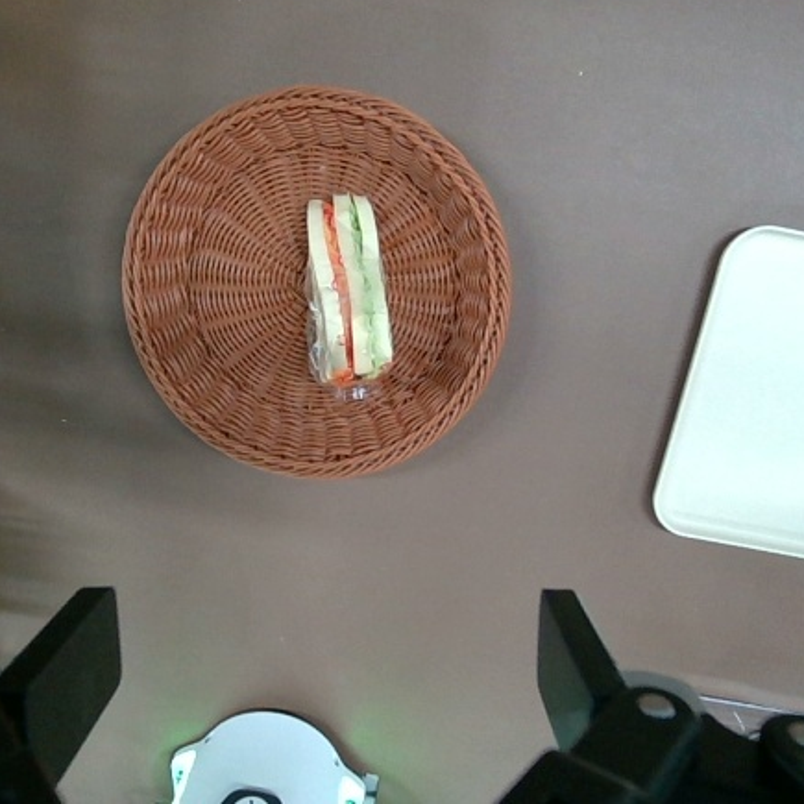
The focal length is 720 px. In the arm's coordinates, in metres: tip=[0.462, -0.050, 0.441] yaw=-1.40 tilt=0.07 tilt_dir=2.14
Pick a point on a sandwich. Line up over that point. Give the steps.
Sandwich: at (348, 300)
Spot straight below the gripper: (402, 333)
Offset right in the image ~ -0.035 m
Offset up in the image ~ 0.034 m
Image right, in the arm's axes = (cos(yaw), sin(yaw)) = (cos(-1.40), sin(-1.40)) = (0.170, -0.985)
Image up, in the arm's axes = (-sin(yaw), cos(yaw)) = (0.985, 0.170)
Move = offset right * image right + offset up * image up = -0.035 * (0.170, -0.985) + 0.034 * (0.985, 0.170) = (0.028, 0.040) m
New position = tip + move = (0.462, -0.050) + (0.028, 0.040) = (0.490, -0.010) m
Distance to move = sqrt(0.028**2 + 0.040**2) = 0.049 m
Lined up to begin with (within 0.02 m)? 0.049 >= 0.02, so no
